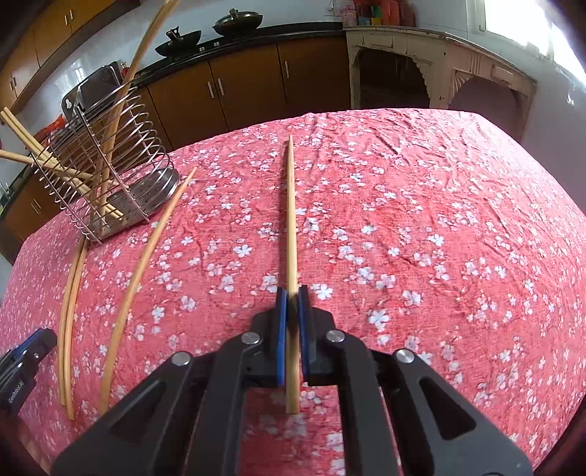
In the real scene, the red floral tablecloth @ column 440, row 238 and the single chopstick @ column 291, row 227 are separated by 11 cm, point to point.
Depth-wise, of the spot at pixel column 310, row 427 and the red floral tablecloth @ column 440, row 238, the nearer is the spot at pixel column 310, row 427.
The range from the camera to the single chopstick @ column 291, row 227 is 16 cm.
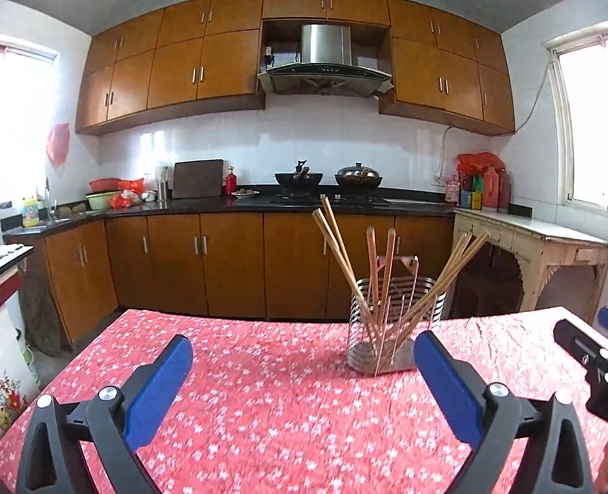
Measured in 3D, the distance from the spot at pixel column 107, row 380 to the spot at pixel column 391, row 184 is 210 cm.
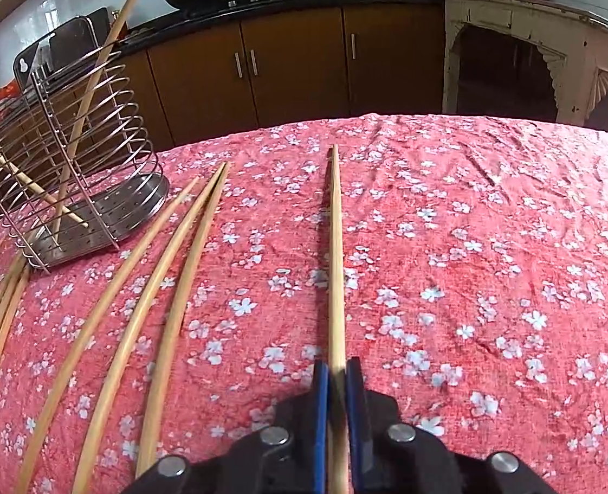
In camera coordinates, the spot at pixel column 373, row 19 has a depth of 104 cm.
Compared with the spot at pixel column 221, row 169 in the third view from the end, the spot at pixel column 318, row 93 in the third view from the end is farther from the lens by 92 cm.
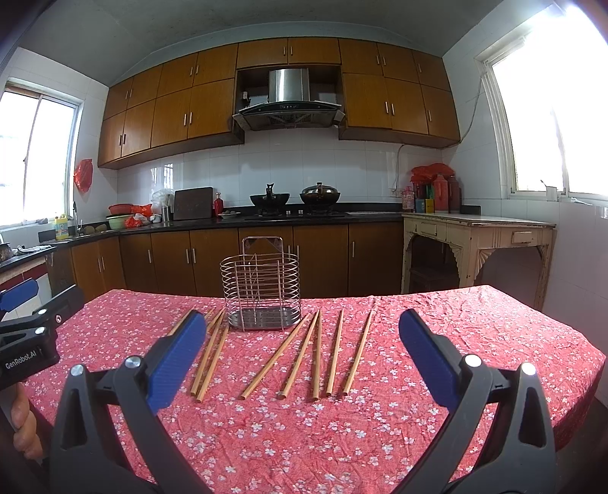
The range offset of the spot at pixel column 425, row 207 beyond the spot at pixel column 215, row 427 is 169 cm.
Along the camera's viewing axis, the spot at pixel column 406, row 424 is 19 cm out.
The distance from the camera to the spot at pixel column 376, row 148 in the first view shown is 23 cm.
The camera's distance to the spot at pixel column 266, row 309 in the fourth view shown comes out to 49 cm.
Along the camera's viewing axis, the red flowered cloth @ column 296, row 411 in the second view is 30 cm out.
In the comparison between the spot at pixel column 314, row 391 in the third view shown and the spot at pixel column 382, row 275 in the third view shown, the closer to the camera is the spot at pixel column 314, row 391 in the third view shown.
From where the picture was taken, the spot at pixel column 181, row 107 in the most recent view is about 157 cm away.
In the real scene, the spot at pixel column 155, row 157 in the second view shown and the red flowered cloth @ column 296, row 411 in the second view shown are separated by 226 cm, point to point.
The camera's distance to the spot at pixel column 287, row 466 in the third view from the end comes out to 21 cm.
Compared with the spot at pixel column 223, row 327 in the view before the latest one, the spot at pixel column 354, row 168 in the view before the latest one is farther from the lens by 9 cm.
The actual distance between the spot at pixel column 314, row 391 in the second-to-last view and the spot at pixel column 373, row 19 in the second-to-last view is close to 134 cm.
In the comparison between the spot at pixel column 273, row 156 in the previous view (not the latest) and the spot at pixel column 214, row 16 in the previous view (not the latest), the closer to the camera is the spot at pixel column 273, row 156 in the previous view (not the latest).
